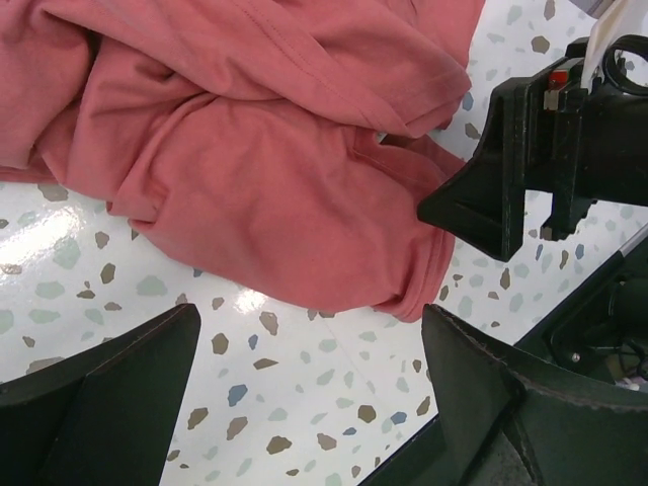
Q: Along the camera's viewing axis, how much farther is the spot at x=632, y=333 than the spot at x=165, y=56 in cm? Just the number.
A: 18.5
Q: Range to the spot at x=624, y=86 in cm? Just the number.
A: 20.1
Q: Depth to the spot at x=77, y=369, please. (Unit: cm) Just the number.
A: 8.5
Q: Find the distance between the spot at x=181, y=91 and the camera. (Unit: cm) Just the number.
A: 22.0
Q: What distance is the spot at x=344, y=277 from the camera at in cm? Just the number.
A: 29.2
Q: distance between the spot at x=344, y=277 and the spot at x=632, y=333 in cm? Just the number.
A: 30.7
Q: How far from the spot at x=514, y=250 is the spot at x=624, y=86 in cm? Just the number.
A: 10.0
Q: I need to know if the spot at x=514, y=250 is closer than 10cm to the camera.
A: no
